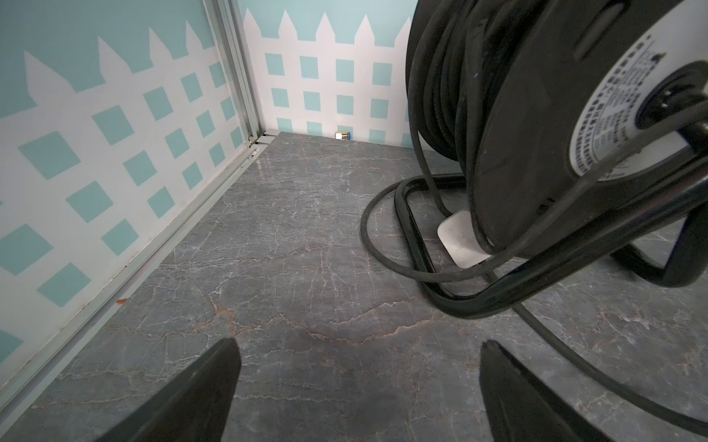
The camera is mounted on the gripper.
- the spot at (113, 220) camera distance: 257 mm
- 3D distance between the spot at (511, 225) and the spot at (457, 17): 132 mm
- range to the spot at (485, 428): 156 mm
- line length the spot at (113, 220) to the spot at (421, 69): 330 mm
- distant one of the spot at (421, 69), the spot at (457, 17): the spot at (421, 69)
- true distance the spot at (317, 136) to the spot at (485, 428): 391 mm
- closer one (the spot at (188, 240), the spot at (317, 136)): the spot at (188, 240)
- range to the spot at (511, 225): 163 mm
